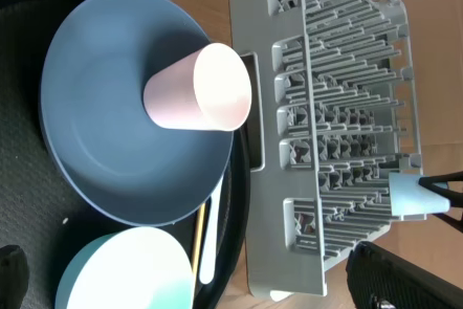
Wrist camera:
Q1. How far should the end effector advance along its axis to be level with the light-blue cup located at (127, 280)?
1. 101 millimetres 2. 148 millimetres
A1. 2

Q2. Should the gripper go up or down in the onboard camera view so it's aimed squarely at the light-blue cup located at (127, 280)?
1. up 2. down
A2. 2

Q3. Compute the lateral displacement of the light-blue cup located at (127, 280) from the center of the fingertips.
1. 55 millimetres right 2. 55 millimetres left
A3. 2

